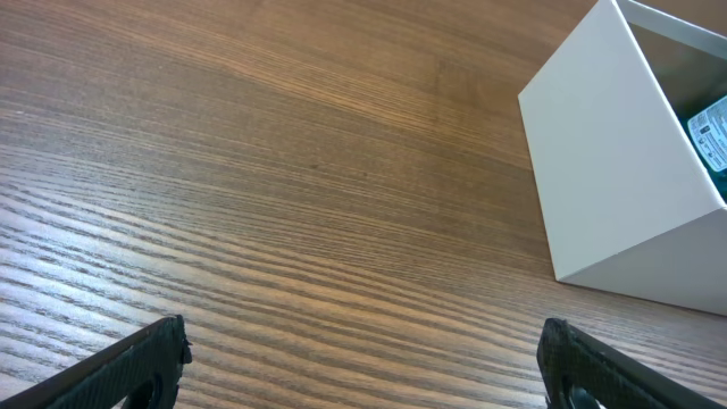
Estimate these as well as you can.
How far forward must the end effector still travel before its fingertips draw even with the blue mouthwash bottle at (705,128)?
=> 0.233 m
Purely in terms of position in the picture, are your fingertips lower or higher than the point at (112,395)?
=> higher
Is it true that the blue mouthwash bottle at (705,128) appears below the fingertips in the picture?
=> no
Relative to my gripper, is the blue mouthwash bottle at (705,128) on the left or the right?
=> right
